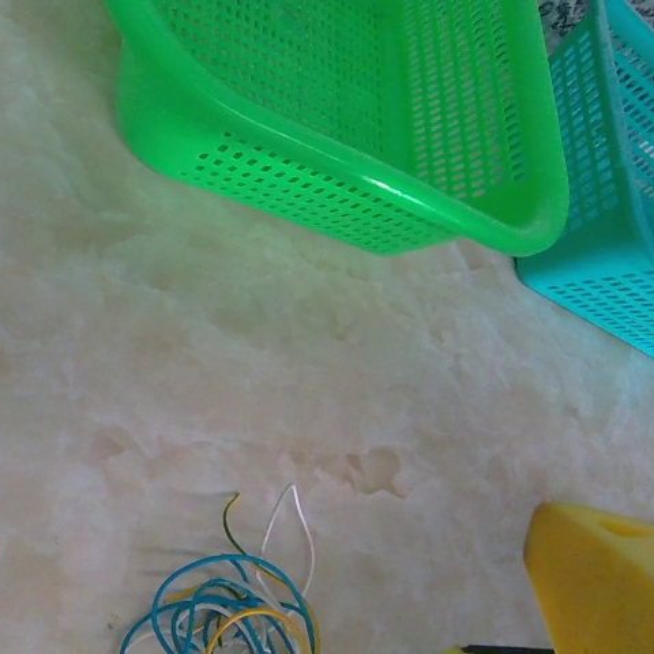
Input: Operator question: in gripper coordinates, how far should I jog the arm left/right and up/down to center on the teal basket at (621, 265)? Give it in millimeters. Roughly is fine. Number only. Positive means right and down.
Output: 240, 42
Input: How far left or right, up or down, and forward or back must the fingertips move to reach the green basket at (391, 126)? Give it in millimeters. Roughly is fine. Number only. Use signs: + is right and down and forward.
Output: 95, -36, 339
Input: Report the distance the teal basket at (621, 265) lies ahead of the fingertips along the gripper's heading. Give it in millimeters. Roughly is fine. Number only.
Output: 266
